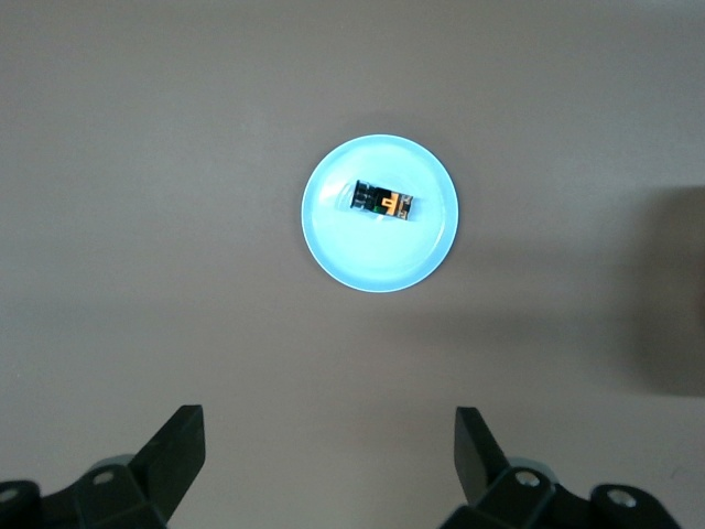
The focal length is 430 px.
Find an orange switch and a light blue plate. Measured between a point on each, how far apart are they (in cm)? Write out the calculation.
Orange switch: pixel (383, 202), depth ≈ 48.4 cm
Light blue plate: pixel (329, 237), depth ≈ 52.7 cm
Offset in the image plane ≈ 7.4 cm
Depth offset = 52.7 - 48.4 = 4.3 cm
Total distance = √(offset in the image plane² + depth offset²) = √(7.4² + 4.3²) = 8.6 cm
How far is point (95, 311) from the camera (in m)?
0.566
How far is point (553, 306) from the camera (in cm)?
52.7
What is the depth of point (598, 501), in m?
0.095
